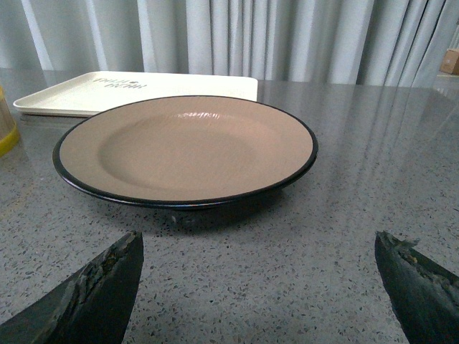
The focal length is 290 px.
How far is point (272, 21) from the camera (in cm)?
61.0
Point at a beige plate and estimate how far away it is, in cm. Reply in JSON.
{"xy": [187, 147], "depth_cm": 30.3}
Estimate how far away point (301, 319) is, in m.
0.155
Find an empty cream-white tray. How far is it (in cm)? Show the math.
Location: (65, 97)
Endpoints: (14, 101), (255, 79)
Size in the image = √((255 - 14)² + (101 - 79)²) = 242 px
Actual size ≈ 44.3 cm
Distance from the camera = focal length · actual size / size in the image = 290 · 44.3 / 242 = 53.1 cm
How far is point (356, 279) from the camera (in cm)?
17.9
